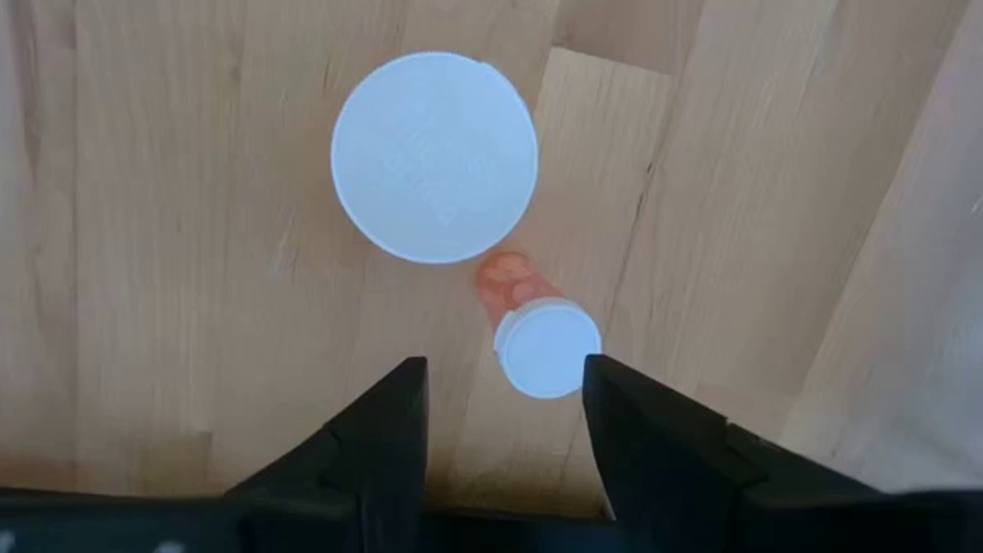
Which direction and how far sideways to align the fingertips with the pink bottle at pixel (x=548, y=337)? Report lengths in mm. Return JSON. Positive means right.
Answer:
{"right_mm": 11}
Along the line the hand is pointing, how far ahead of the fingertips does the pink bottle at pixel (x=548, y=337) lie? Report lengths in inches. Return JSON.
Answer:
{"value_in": 0.9}
